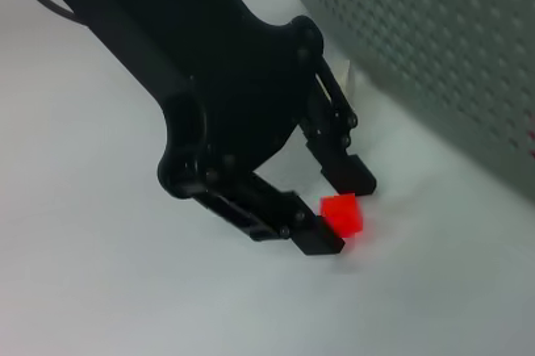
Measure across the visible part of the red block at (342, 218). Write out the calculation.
Real size ≈ 2.0 cm
Edges: (335, 196), (349, 238)
Size in pixels = sqrt((349 - 335)^2 + (238 - 196)^2) = 44 px
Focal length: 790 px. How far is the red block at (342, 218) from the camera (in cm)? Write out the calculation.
Distance from the camera = focal length * real size / size in pixels = 790 * 2.0 / 44 = 35.9 cm
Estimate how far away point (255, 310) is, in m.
0.334
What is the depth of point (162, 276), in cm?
36.1
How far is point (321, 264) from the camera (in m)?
0.341
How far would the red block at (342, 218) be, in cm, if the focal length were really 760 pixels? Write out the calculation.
Distance from the camera = focal length * real size / size in pixels = 760 * 2.0 / 44 = 34.5 cm
